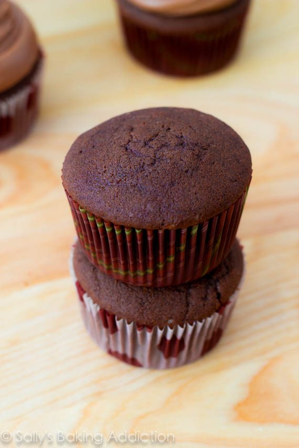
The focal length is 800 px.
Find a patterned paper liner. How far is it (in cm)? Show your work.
Location: (156, 248)
Edges: (84, 248), (230, 246)
Span in the image = sqrt((230 - 84)^2 + (248 - 246)^2) = 146 px
True span ≈ 5.5 cm
Distance = focal length * true span / span in the image = 800 * 5.5 / 146 = 30.1 cm
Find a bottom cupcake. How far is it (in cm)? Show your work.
Location: (157, 312)
Edges: (81, 312), (232, 309)
Span in the image = sqrt((232 - 81)^2 + (312 - 309)^2) = 151 px
True span ≈ 6.3 cm
Distance = focal length * true span / span in the image = 800 * 6.3 / 151 = 33.4 cm
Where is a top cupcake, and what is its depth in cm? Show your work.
Location: (158, 168)
Edges: (62, 173), (249, 164)
Span in the image = sqrt((249 - 62)^2 + (173 - 164)^2) = 187 px
True span ≈ 6.9 cm
Distance = focal length * true span / span in the image = 800 * 6.9 / 187 = 29.5 cm
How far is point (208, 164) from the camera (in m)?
0.294
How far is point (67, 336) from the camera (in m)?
0.361
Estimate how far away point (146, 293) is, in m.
0.322
